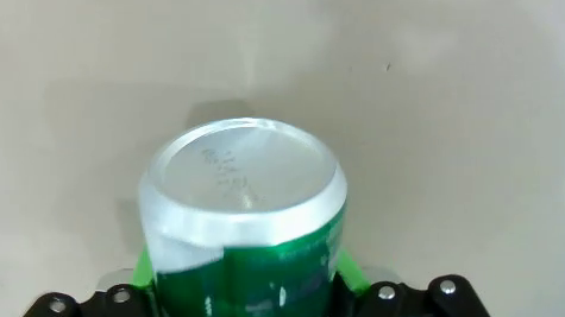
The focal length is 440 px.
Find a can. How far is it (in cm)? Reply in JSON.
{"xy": [243, 197], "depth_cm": 9.4}
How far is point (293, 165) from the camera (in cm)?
10.3
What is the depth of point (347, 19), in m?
0.123
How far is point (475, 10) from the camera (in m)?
0.114
